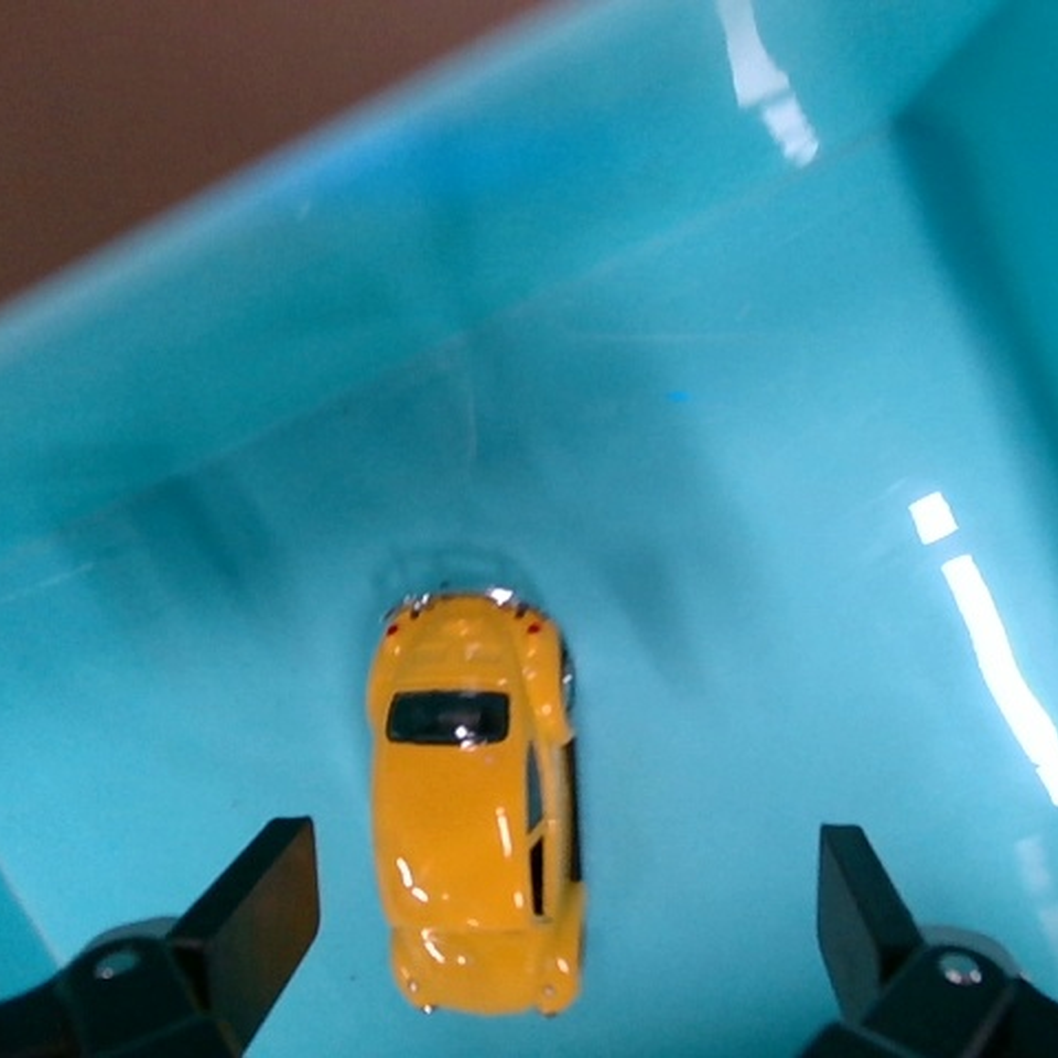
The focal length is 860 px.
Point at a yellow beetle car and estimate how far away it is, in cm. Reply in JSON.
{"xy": [472, 805], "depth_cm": 18.2}
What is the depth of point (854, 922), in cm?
12.2
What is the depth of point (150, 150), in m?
0.198
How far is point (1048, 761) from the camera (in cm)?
20.8
